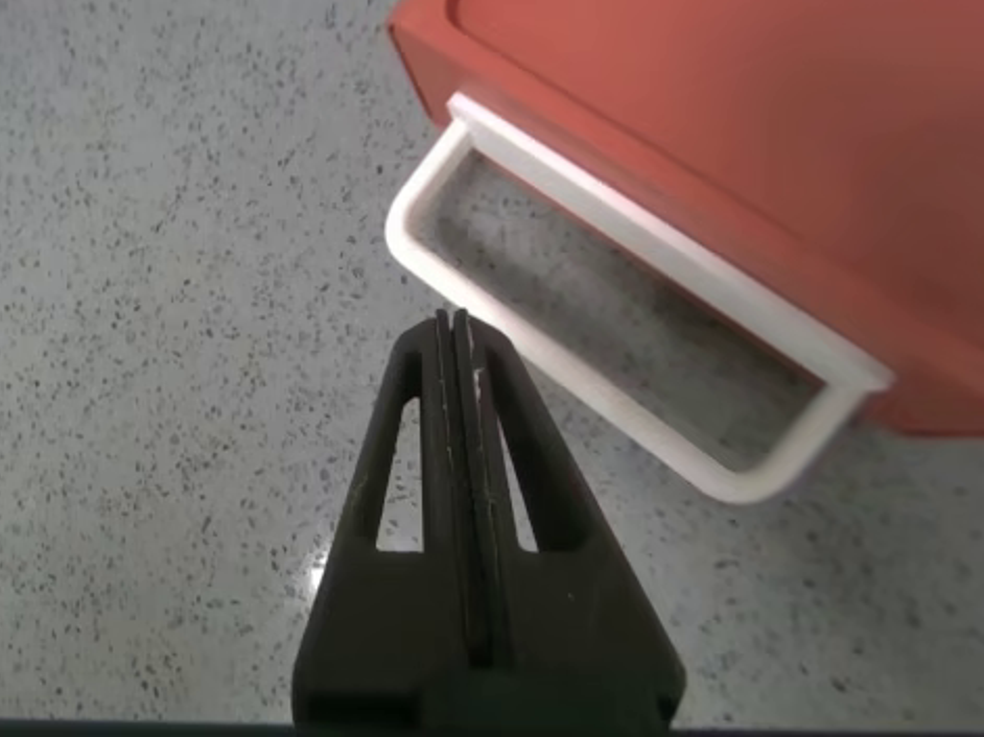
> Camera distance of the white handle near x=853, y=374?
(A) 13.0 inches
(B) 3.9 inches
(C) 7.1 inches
C
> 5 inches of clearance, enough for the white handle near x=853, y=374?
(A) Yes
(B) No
A
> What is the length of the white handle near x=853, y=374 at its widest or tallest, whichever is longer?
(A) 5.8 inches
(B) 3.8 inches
A
